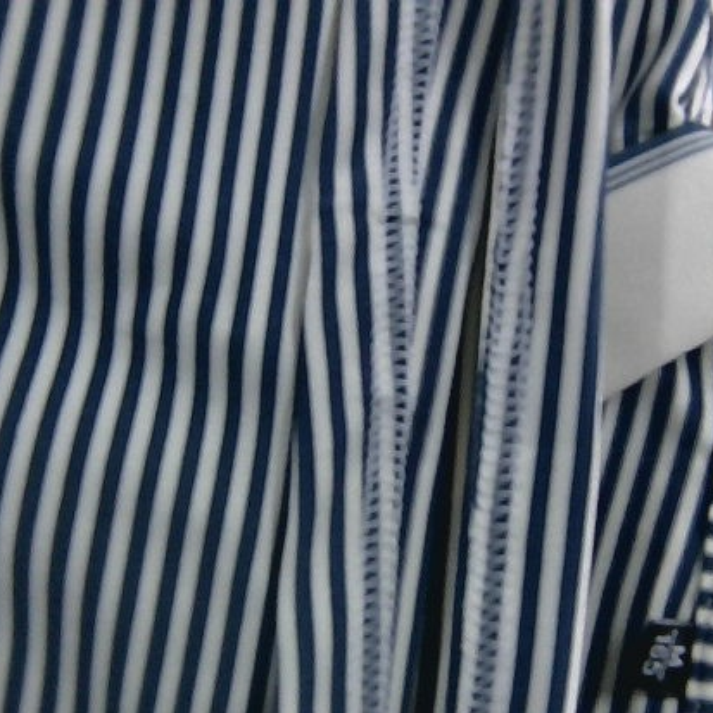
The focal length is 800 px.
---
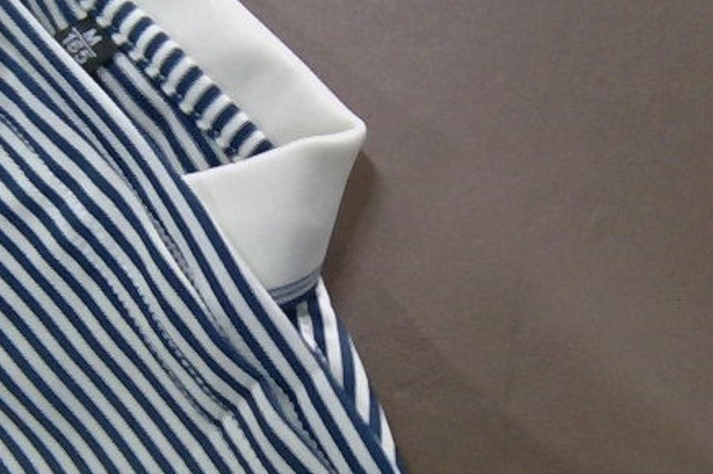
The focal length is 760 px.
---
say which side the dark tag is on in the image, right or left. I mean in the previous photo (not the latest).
right

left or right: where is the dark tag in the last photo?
left

